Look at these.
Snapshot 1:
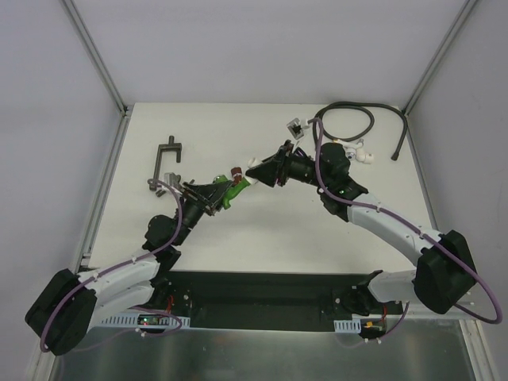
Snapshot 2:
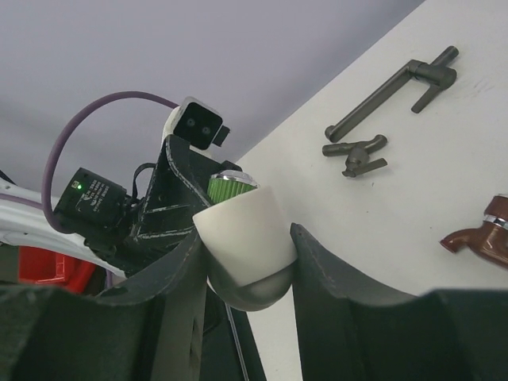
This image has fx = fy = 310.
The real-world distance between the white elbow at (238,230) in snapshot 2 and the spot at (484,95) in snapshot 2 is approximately 47.4 centimetres.
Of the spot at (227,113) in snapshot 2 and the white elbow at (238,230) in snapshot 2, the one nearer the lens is the white elbow at (238,230) in snapshot 2.
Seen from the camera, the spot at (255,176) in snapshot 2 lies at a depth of 64.3 centimetres.
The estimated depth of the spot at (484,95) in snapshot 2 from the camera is 42.7 centimetres.
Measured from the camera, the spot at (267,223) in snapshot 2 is 12.0 centimetres away.
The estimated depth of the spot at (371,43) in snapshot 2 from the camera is 71.5 centimetres.
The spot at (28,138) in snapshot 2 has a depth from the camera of 63.5 centimetres.
